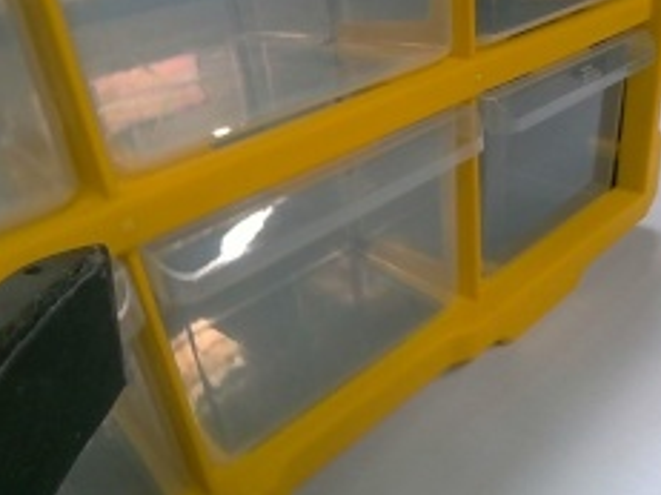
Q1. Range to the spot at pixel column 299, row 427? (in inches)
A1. 7.8 in

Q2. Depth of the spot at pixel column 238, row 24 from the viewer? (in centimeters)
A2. 15.2 cm

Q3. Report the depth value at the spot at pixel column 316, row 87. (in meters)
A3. 0.171 m

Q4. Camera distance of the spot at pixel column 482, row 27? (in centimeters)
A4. 20.2 cm

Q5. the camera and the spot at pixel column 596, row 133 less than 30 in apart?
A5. Yes

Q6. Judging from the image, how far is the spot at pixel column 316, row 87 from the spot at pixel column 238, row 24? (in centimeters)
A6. 2.9 cm

